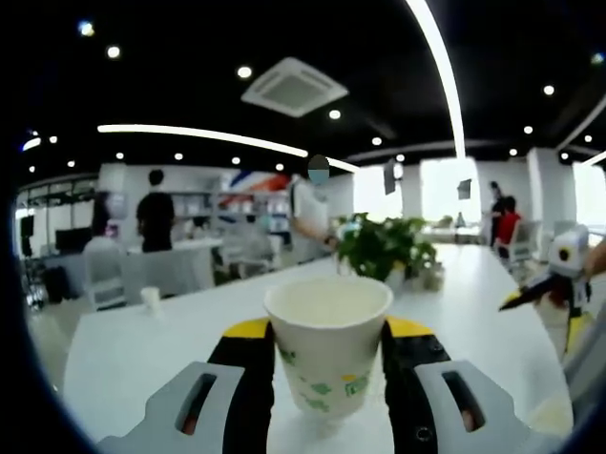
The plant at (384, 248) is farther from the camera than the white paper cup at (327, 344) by 0.51 metres.
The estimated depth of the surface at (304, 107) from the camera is 2.33 metres.
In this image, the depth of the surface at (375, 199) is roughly 5.65 metres.
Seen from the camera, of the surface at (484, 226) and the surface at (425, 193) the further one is the surface at (425, 193).
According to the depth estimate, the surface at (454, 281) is 0.68 metres from the camera.
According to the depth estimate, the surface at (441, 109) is 2.47 metres from the camera.
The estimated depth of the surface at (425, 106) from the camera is 2.53 metres.
